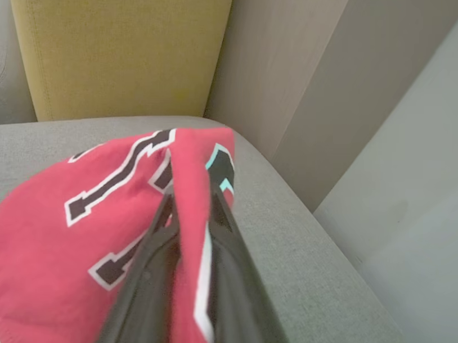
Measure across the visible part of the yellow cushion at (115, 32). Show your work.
Physical size ≈ 29.3 cm
Endpoints: (17, 32), (224, 32)
Apparent size = 224 − 17 = 207 px
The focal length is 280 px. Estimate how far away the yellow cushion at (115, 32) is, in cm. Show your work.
Distance = focal length × physical size ÷ apparent size = 280 × 29.3 ÷ 207 = 39.6 cm
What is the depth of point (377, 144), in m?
0.47
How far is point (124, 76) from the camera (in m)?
0.41
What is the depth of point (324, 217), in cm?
57.1
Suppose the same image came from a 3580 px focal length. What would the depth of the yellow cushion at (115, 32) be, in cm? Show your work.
Distance = focal length × physical size ÷ apparent size = 3580 × 29.3 ÷ 207 = 506.7 cm
